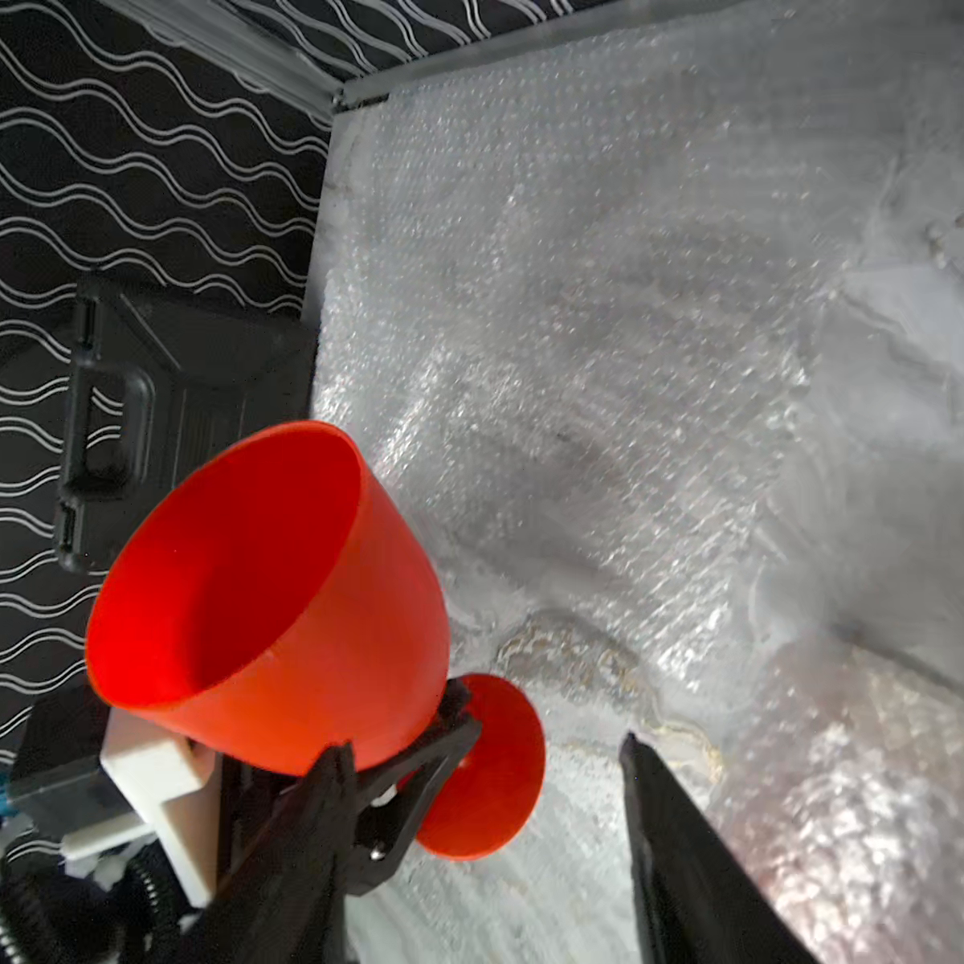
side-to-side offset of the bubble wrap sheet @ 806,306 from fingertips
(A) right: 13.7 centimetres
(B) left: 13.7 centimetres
A
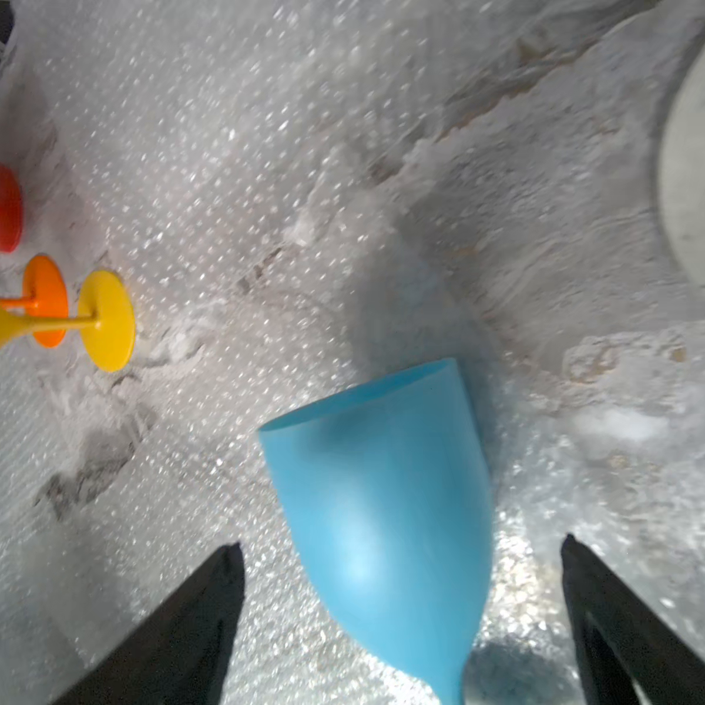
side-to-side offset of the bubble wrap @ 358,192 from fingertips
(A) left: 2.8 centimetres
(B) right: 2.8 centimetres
A
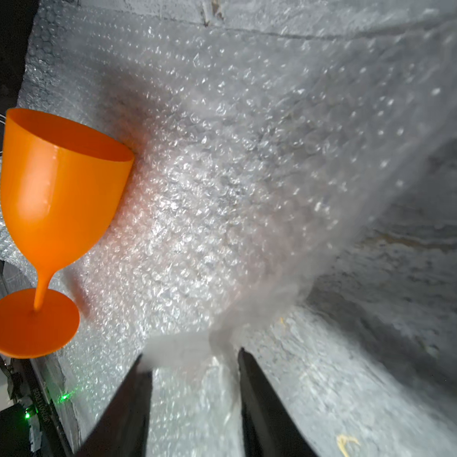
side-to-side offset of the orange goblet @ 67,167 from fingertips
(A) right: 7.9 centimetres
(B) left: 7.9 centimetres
B
